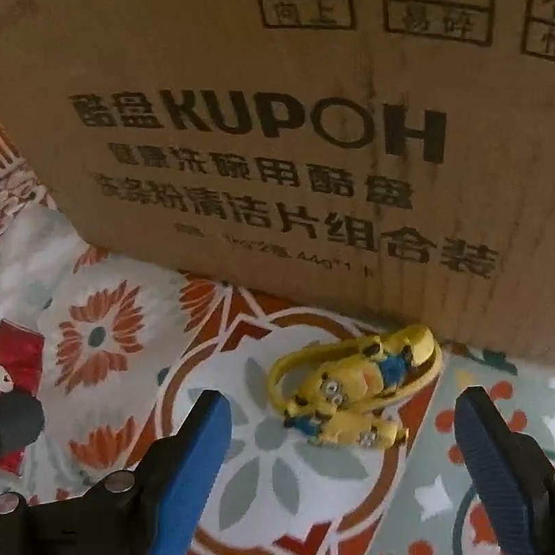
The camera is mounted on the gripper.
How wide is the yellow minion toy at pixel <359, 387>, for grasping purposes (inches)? About 1.4 inches
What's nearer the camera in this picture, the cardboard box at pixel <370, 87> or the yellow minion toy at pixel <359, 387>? The cardboard box
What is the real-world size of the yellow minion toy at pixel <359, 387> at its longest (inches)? About 2.0 inches
